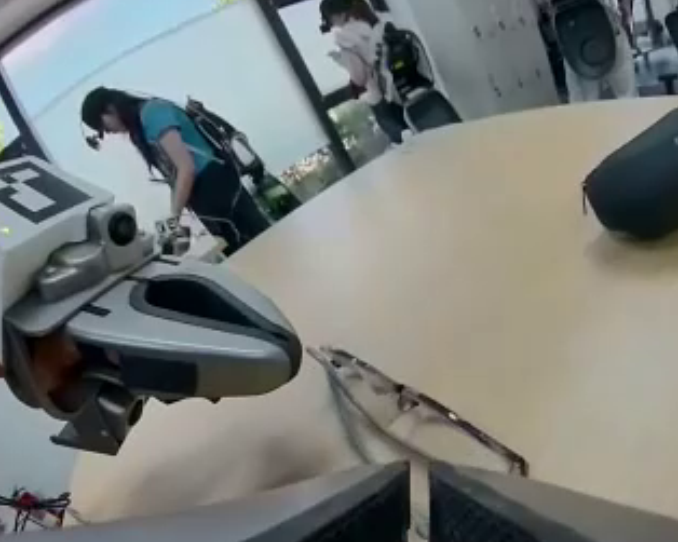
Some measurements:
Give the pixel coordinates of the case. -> [661, 175]
